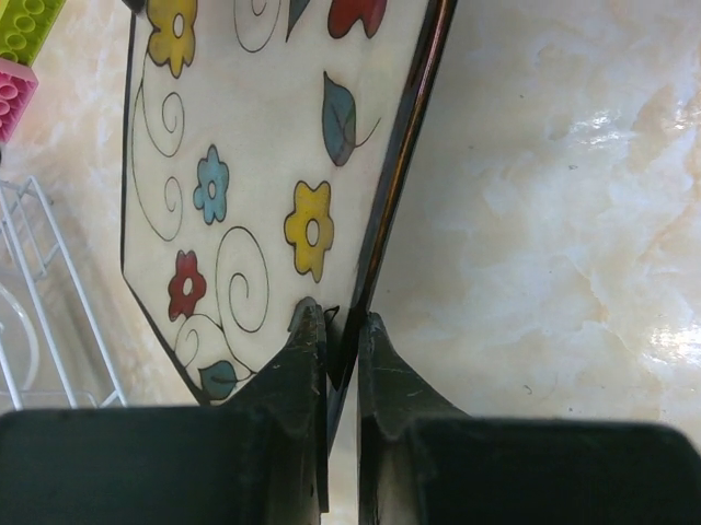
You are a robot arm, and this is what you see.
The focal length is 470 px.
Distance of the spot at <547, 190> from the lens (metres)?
~0.180 m

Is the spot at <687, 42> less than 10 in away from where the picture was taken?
yes

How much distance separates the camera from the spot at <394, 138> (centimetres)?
~12.0 cm

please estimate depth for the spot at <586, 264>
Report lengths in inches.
~6.8 in

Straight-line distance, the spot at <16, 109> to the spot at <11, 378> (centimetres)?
~26.1 cm

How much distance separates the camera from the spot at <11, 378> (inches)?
~8.5 in

